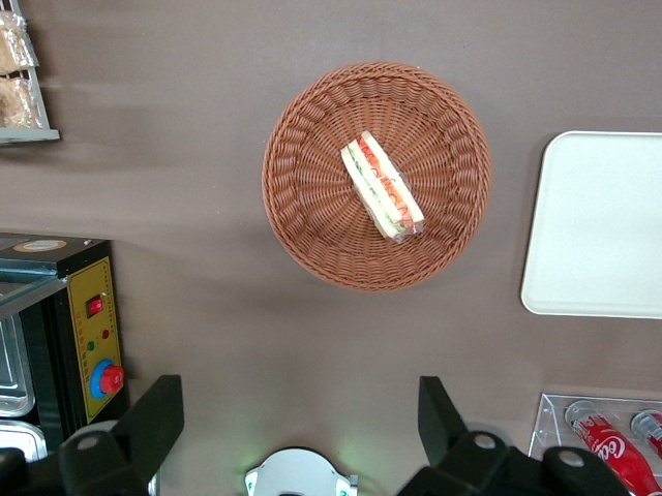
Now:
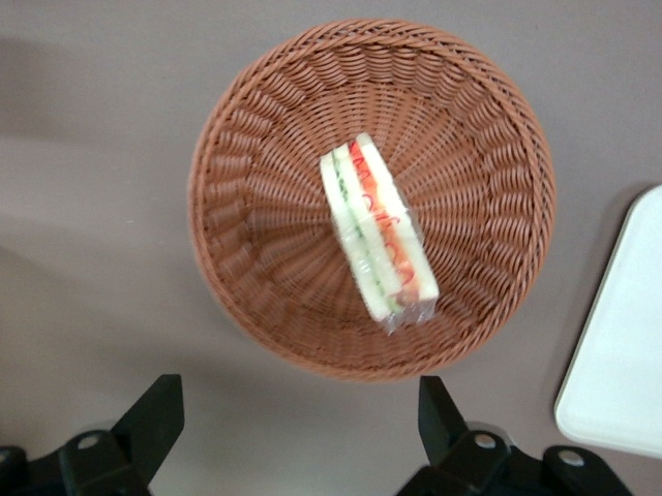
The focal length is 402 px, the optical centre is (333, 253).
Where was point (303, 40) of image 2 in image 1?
[322, 81]
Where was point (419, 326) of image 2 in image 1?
[420, 250]
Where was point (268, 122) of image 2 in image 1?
[303, 133]
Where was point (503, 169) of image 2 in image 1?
[456, 140]
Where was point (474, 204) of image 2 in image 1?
[442, 164]
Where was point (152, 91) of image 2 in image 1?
[225, 124]
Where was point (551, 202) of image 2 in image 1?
[487, 155]
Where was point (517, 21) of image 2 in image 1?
[451, 44]
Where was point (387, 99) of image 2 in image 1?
[376, 107]
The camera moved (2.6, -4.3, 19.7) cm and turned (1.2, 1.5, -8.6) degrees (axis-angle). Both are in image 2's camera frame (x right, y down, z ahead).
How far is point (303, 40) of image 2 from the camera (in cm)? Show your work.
Same point in image 1: (322, 81)
Lens distortion: small
Without the rotation = (322, 81) rotated by (-1.2, -1.5, 8.6) degrees = (337, 90)
Shift in y = 90 − 40 = 50 px
Pixels from centre = 90 − 253 = -163 px
Depth = (focal length × move down − pixels from centre × move ahead) / shift = (402 × (-4.3) − (-163) × 19.7) / 50 = (-1728.6 − (-3211.1)) / 50 = 1482.5 / 50 = 29.6 cm
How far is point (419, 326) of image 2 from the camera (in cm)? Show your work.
Same point in image 1: (420, 250)
Lens distortion: small
Without the rotation = (420, 250) rotated by (-1.2, -1.5, 8.6) degrees = (408, 271)
Shift in y = 271 − 326 = -55 px
Pixels from centre = 271 − 253 = 18 px
Depth = (focal length × move down − pixels from centre × move ahead) / shift = (402 × (-4.3) − 18 × 19.7) / (-55) = (-1728.6 − 354.6) / (-55) = -2083.2 / (-55) = 37.9 cm
